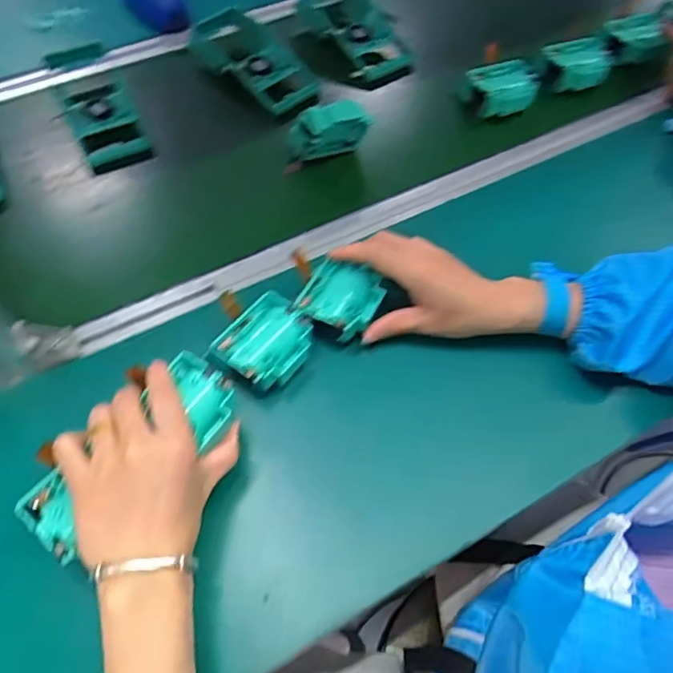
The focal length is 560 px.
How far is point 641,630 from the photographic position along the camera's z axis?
0.199m

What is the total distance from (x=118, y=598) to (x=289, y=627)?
166mm

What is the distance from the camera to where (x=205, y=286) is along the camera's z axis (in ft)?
1.839

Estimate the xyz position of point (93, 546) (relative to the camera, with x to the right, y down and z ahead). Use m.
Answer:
(-0.149, 0.129, 0.344)

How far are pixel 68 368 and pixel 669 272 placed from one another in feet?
1.700

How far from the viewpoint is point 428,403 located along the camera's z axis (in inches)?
21.01

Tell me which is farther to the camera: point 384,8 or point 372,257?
point 384,8

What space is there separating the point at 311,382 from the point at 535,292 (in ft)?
0.696

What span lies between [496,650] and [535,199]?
0.455 metres

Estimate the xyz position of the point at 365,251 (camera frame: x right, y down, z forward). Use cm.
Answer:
(2.6, -7.5, 49.1)

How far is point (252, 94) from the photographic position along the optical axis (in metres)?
0.725

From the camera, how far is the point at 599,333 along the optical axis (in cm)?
46.6

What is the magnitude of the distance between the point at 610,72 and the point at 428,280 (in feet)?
1.389

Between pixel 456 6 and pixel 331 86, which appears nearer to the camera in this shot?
pixel 331 86

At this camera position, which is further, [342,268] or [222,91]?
[222,91]

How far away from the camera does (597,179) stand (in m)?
0.622

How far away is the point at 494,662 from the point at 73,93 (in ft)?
2.578

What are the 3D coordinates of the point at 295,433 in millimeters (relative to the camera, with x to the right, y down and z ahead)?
(-37, 87, 499)

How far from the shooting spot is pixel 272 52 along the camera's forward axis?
750 mm

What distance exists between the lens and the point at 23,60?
1.141m

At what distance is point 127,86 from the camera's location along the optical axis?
2.410 ft

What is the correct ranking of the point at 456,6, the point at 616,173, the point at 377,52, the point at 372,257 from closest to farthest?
the point at 372,257 → the point at 616,173 → the point at 377,52 → the point at 456,6

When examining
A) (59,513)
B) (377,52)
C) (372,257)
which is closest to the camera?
(59,513)
